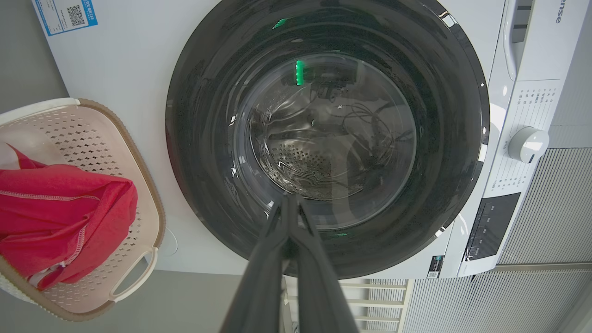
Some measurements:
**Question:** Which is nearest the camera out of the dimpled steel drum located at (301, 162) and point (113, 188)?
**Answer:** point (113, 188)

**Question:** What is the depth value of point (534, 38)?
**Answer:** 26.5 cm

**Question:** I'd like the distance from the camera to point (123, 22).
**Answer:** 30.1 cm

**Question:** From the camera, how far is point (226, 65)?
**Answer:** 28.4 cm

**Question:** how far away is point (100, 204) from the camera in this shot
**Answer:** 28.2 cm

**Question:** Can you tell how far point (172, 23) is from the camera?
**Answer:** 29.3 cm

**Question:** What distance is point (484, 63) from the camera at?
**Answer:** 28.2 cm

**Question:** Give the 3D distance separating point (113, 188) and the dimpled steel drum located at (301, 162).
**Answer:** 26.9 cm

